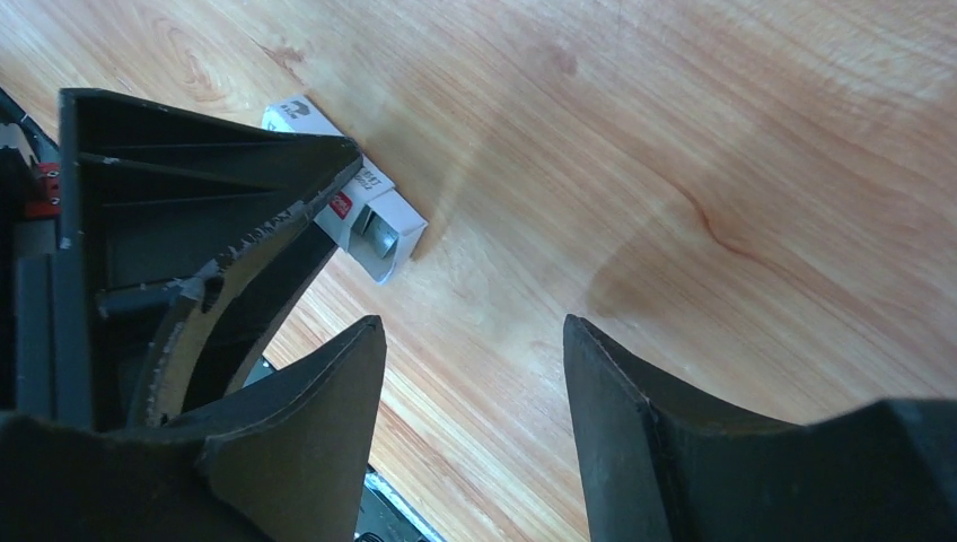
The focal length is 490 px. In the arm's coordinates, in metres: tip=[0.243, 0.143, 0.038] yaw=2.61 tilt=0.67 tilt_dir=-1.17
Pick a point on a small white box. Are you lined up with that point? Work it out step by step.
Small white box: at (370, 220)
Where the gripper would land, going straight down: (501, 286)
Gap right in the picture ≈ -0.045 m
Gap up in the picture ≈ 0.020 m
Picture right, in the arm's axes = (cos(yaw), sin(yaw)) = (cos(2.61), sin(2.61)) = (-0.862, 0.507)
Picture up, in the arm's axes = (-sin(yaw), cos(yaw)) = (-0.507, -0.862)
Move = gap right · picture right + gap up · picture up = -0.045 · (-0.862, 0.507) + 0.020 · (-0.507, -0.862) = (0.029, -0.040) m
Goal = tip + move = (0.243, 0.143) + (0.029, -0.040) = (0.272, 0.103) m
Length of the move = √(0.029² + (-0.040)²) = 0.049 m
Lined up (within 0.02 m)? 0.049 ≥ 0.02, so no
